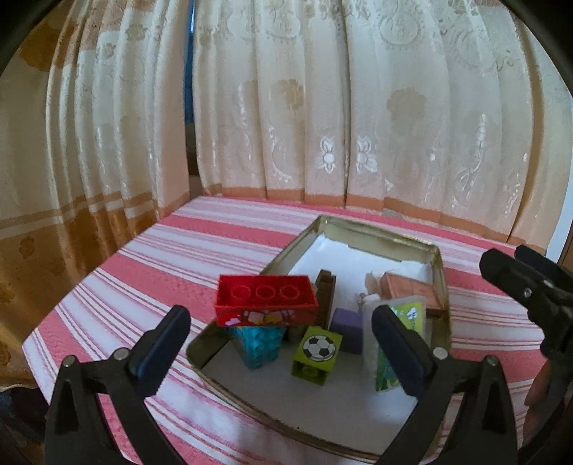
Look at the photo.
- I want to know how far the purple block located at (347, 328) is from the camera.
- Its depth is about 6.7 inches.
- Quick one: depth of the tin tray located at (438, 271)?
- It's 8.9 inches away.
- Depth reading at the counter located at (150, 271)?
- Maybe 11.5 inches.
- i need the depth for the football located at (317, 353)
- The football located at (317, 353) sits about 6.0 inches away.
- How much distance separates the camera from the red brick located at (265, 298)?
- 5.2 inches or so.
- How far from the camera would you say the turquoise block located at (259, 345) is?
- About 5.8 inches from the camera.
